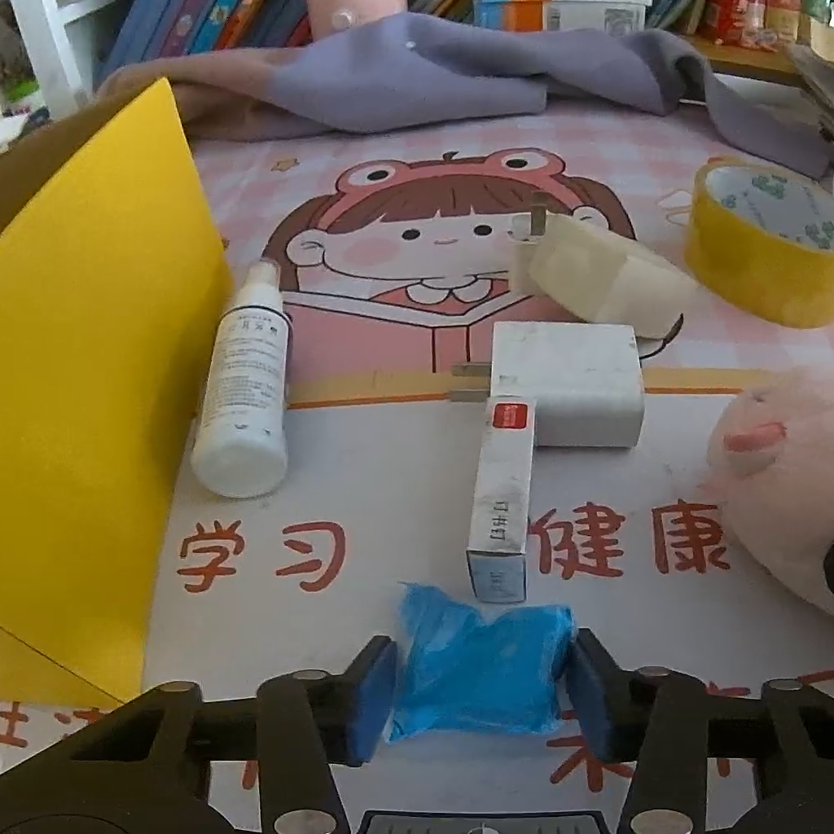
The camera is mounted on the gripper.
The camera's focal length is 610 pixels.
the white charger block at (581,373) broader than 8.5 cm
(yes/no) No
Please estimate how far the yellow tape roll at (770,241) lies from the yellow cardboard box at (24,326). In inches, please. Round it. Approx. 10 in
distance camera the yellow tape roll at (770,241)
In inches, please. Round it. Approx. 9 in
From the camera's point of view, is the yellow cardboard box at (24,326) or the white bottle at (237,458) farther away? The white bottle
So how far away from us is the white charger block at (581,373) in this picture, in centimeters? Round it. Approx. 19 cm
